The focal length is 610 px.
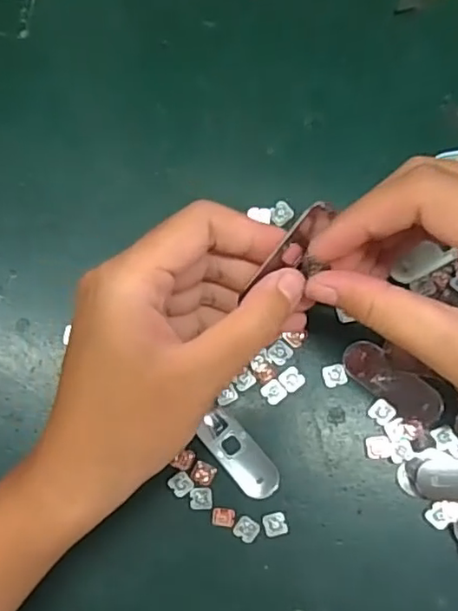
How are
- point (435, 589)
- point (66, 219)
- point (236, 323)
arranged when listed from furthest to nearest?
point (66, 219), point (435, 589), point (236, 323)

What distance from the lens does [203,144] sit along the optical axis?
1.029 feet

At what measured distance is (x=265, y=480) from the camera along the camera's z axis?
0.911ft

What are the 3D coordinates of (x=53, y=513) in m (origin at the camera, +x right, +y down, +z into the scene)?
(-0.063, 0.075, 0.206)

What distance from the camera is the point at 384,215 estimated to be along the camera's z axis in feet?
0.685

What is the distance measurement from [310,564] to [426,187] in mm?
168

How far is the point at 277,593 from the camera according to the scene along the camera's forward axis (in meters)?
0.268

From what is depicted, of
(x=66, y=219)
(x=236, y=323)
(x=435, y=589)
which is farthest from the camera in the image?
(x=66, y=219)

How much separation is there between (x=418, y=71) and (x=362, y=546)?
0.747ft

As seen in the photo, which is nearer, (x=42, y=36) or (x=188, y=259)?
(x=188, y=259)

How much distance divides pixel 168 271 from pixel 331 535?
14.7 centimetres

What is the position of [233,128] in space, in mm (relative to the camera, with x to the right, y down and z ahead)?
(1, -86, 315)

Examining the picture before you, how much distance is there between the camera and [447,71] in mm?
323

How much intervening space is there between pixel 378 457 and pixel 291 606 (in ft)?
0.258

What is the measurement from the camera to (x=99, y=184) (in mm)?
308

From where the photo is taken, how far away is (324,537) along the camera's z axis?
0.895ft

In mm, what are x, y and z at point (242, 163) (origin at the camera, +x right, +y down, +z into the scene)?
(5, -67, 310)

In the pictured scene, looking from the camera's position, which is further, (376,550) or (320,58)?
(320,58)

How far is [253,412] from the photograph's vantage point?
28.4 centimetres

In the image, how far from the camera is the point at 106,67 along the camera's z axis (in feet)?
1.047

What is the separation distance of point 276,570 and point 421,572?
2.53 inches

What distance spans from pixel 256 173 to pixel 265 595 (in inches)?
7.87

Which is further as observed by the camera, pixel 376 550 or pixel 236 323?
pixel 376 550
